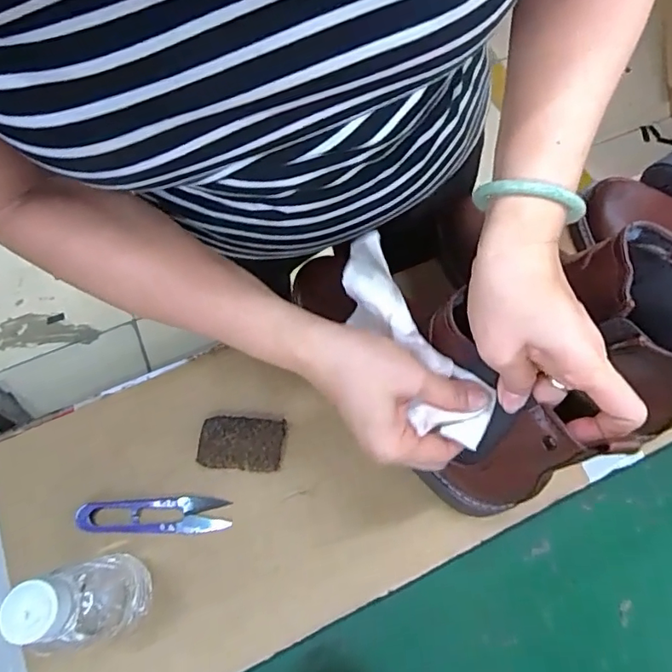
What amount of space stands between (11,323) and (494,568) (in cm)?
124.6

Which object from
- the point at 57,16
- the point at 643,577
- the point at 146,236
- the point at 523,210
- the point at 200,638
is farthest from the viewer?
the point at 643,577

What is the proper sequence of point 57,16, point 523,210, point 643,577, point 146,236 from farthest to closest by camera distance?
1. point 643,577
2. point 146,236
3. point 523,210
4. point 57,16

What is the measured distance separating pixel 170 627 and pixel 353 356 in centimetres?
27.1

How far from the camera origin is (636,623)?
16.98 inches

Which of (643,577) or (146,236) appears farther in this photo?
(643,577)

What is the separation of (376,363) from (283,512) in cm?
19.4

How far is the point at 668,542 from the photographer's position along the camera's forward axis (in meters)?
0.457

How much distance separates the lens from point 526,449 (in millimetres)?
374

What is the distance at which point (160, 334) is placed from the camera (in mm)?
1276

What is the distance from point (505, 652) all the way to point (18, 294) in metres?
1.328

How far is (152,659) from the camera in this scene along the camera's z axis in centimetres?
39.6

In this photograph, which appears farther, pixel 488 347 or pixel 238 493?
pixel 238 493

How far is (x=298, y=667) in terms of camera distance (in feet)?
1.356

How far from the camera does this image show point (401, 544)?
431mm

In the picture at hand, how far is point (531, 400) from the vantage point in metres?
0.322

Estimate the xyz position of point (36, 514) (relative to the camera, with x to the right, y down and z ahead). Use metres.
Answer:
(-0.248, 0.147, 0.434)

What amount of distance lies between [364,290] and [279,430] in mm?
169

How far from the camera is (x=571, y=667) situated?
41.7 centimetres

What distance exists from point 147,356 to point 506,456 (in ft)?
3.453

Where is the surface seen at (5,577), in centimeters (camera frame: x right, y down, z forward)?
(-25.6, 18.7, 40.8)

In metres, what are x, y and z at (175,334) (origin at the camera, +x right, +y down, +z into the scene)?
(-0.394, -0.005, 1.276)
